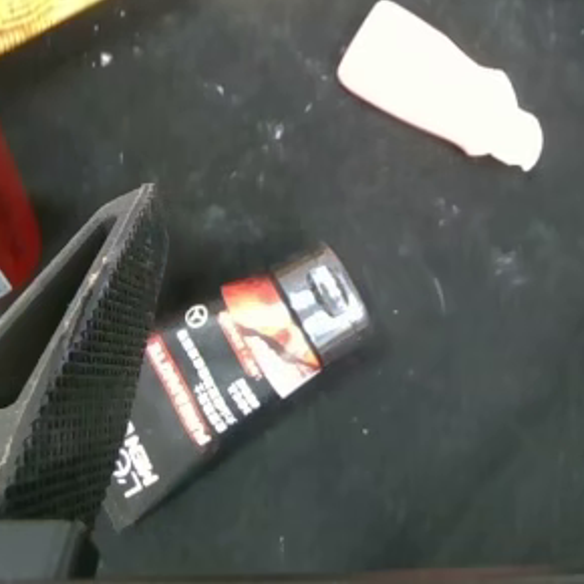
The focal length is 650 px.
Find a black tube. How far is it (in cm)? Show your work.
Position in the image: (236, 351)
Endpoints: (167, 317), (247, 418)
Size in the image = √((247 - 167)² + (418 - 317)²) = 129 px
Real size ≈ 5.1 cm
Distance = focal length × real size / size in the image = 650 × 5.1 / 129 = 25.7 cm
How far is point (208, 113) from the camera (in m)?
0.33
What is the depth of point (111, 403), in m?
0.10
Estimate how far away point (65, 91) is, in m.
0.31
